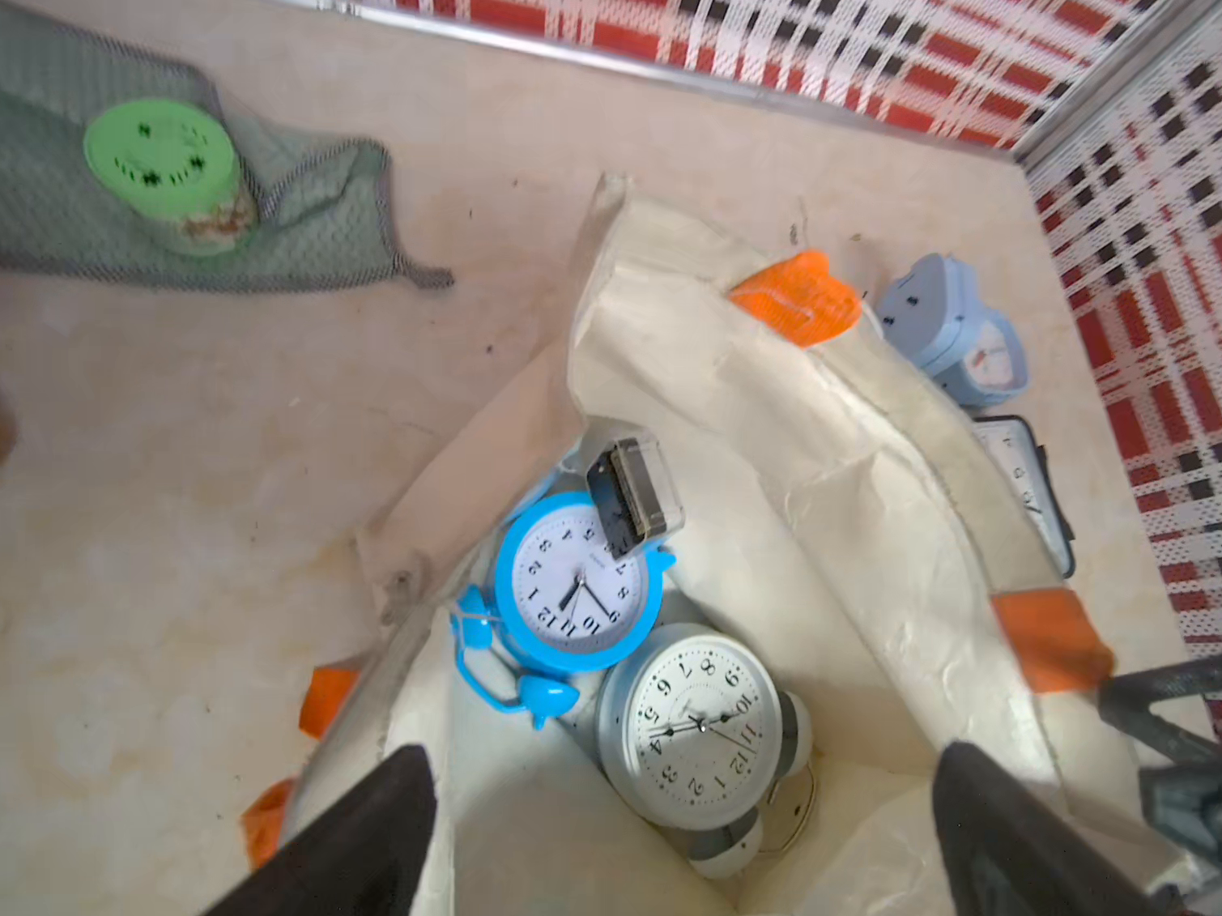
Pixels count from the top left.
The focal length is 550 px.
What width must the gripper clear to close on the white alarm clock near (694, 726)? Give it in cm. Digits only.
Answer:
11.9
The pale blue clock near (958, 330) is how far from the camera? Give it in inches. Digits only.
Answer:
18.0
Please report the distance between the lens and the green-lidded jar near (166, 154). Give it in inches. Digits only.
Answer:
12.5
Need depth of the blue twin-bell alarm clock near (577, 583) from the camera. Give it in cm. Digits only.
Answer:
34.6
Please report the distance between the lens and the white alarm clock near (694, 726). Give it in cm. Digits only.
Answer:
33.5
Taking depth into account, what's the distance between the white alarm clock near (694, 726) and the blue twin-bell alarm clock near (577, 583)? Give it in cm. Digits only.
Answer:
10.9
